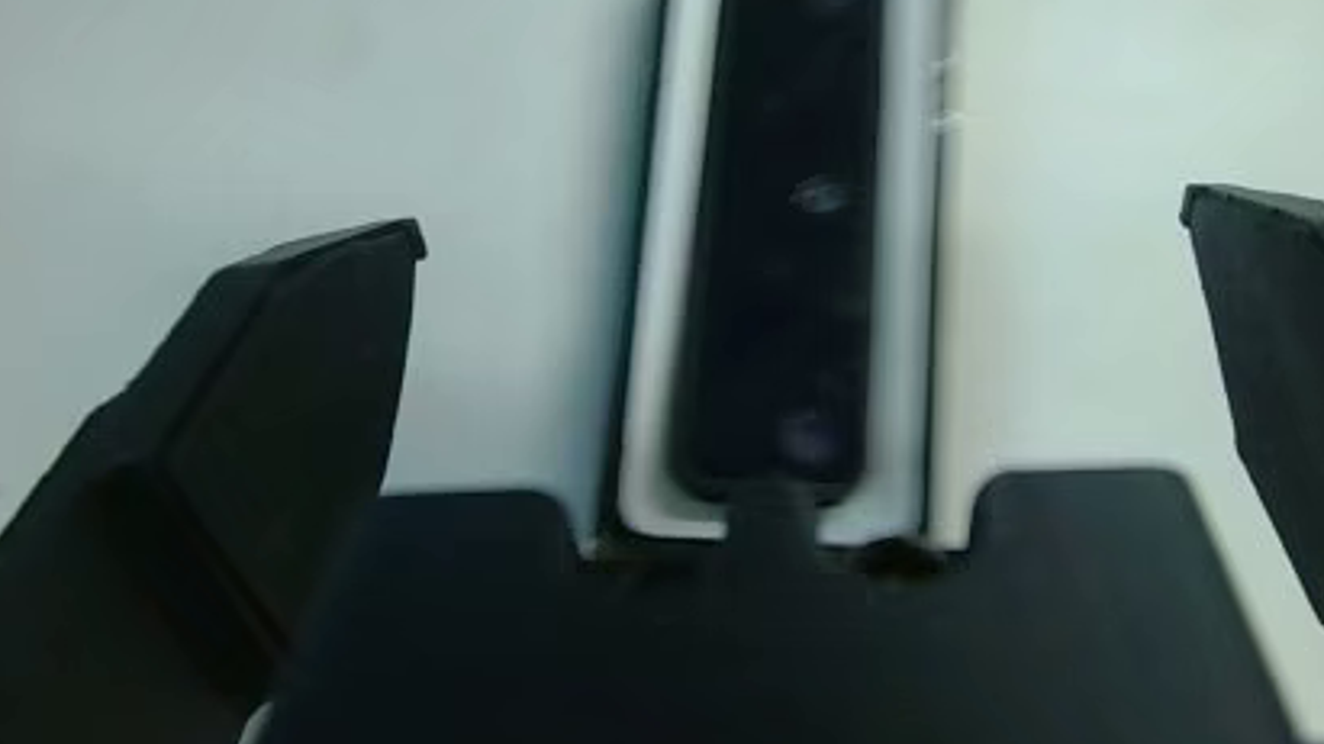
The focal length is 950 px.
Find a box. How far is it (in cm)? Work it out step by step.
Position in the image: (658, 278)
Opposite edges: (641, 210), (940, 228)
Span in pixels = √((940 − 641)² + (228 − 210)²) = 300 px
True span ≈ 4.5 cm
Depth = focal length × true span / span in pixels = 950 × 4.5 / 300 = 14.2 cm
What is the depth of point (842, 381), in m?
0.139
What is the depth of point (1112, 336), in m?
0.166
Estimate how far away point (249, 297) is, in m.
0.085
